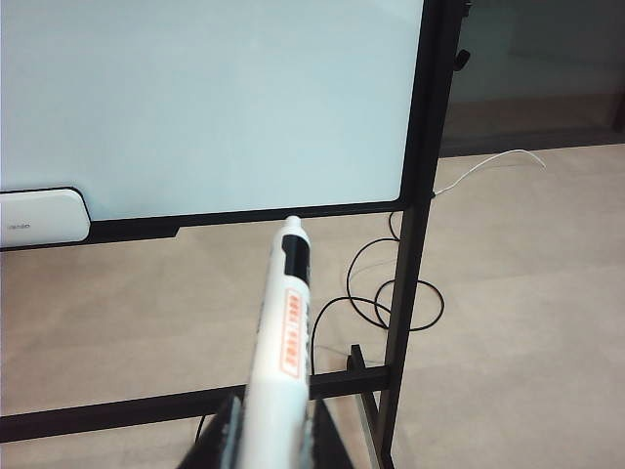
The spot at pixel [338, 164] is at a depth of 20.6 in.
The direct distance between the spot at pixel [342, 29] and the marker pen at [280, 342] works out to 15.9 in.
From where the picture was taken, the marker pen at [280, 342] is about 4.3 in away.
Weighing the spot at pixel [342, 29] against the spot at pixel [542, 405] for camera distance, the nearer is the spot at pixel [342, 29].
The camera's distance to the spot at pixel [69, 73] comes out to 16.9 in.
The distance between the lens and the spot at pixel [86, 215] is 19.5 in.
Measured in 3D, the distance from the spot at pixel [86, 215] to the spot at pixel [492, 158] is 82.3 in.
